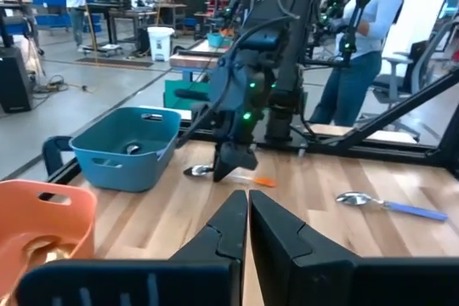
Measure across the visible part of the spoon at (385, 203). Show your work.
Real size ≈ 17.1 cm
Edges: (338, 195), (445, 214)
Apparent size = √((445 − 338)² + (214 − 195)²) = 109 px
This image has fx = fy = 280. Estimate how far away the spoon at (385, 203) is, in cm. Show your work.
Distance = focal length × real size / apparent size = 280 × 17.1 / 109 = 43.9 cm
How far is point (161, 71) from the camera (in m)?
4.591
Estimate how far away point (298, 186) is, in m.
0.503
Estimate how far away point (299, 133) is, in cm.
62.9
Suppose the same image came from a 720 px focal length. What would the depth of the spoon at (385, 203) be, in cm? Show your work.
Distance = focal length × real size / apparent size = 720 × 17.1 / 109 = 113.0 cm
